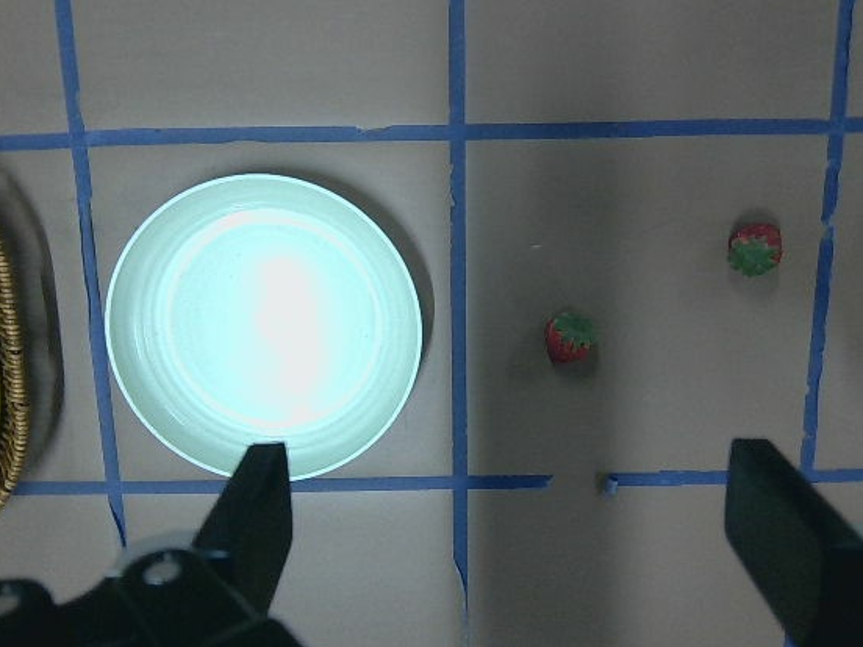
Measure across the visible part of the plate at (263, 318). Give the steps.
Physical size ~ 19.7 cm
Opposite edges: (107, 314), (421, 336)
Size in pixels = sqrt((421 - 107)**2 + (336 - 314)**2) = 315 px
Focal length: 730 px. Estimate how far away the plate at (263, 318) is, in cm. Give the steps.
Distance from the camera = focal length * physical size / size in pixels = 730 * 19.7 / 315 = 45.7 cm
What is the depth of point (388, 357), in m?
0.47
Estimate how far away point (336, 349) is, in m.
0.48
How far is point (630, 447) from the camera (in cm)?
50.0
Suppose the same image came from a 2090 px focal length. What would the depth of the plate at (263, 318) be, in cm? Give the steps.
Distance from the camera = focal length * physical size / size in pixels = 2090 * 19.7 / 315 = 130.7 cm
